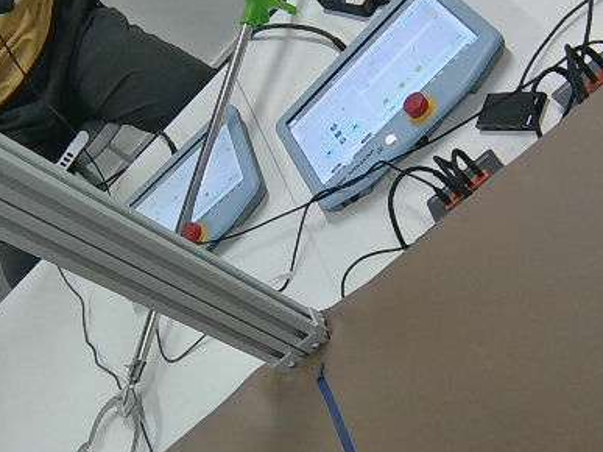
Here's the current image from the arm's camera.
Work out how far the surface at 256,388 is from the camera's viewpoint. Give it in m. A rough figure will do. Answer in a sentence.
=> Measured from the camera, the surface at 256,388 is 0.74 m away.
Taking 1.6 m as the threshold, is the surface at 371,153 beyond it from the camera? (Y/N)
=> N
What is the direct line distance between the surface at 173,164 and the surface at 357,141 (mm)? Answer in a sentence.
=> Taking depth into account, the surface at 173,164 and the surface at 357,141 are 396 mm apart.
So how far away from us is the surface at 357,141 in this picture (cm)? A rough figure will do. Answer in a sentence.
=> The distance between the lens and the surface at 357,141 is 93 cm.
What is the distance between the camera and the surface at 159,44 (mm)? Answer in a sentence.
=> The distance from the camera to the surface at 159,44 is 1504 mm.
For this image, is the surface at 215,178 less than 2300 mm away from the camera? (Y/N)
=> Y
